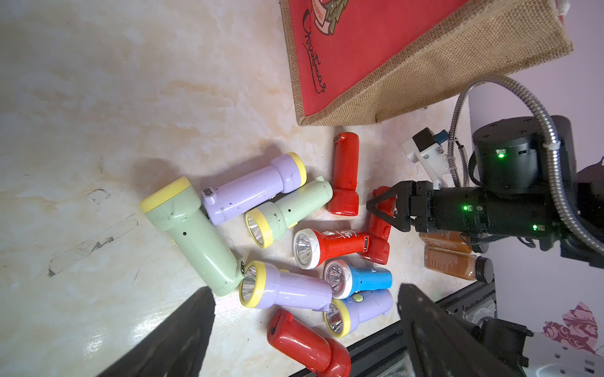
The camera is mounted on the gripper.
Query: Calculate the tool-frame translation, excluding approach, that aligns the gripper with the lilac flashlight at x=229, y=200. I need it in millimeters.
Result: left 79; down 30
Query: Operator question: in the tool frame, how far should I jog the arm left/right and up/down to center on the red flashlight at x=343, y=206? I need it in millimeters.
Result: right 56; down 78
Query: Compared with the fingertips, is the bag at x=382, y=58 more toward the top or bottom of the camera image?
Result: top
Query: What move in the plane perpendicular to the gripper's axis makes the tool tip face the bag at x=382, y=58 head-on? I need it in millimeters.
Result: right 74; up 96
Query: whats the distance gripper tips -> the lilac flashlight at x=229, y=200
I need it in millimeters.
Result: 154
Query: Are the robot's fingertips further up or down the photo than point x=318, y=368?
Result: up
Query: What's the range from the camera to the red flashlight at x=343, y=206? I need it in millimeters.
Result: 302
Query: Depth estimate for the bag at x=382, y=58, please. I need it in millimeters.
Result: 199
